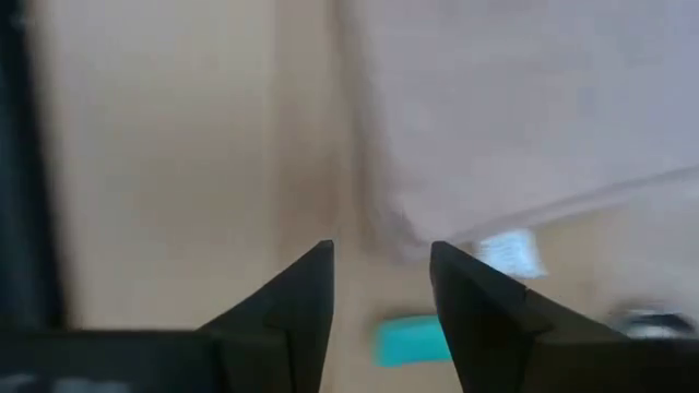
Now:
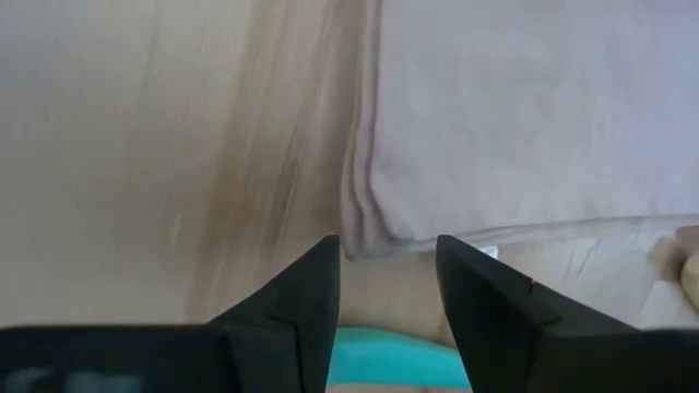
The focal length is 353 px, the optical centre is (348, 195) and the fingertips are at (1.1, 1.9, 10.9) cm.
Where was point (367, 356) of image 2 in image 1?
[425, 338]
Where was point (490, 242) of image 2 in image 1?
[519, 225]
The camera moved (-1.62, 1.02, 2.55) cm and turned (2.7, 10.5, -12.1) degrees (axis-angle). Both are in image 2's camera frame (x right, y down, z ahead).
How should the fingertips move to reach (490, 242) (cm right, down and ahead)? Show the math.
Match in image 1: (519, 225)
Lens distortion: small
Corrected for the turn = (519, 225) rotated by (-2.7, -10.5, 12.1) degrees = (435, 266)
Shift in x = 435 - 490 = -55 px
Pixels from centre = 435 - 348 = 87 px
Depth = (focal length * move right - pixels from centre * move ahead) / shift = (353 * (-1.62) - 87 * 2.55) / (-55) = (-571.86 - 221.85) / (-55) = -793.71 / (-55) = 14.4 cm
Right of the camera = (x - centre x) * depth / focal length = (490 - 348) * 14.4 / 353 = 5.8 cm
Down from the camera = (y - centre y) * depth / focal length = (242 - 195) * 14.4 / 353 = 1.9 cm
Offset = (right, down, depth) - fingertips = (5.8, 1.9, 14.4) - (1.1, 1.9, 10.9) = (4.7, 0.0, 3.5) cm
Between the fingers? no
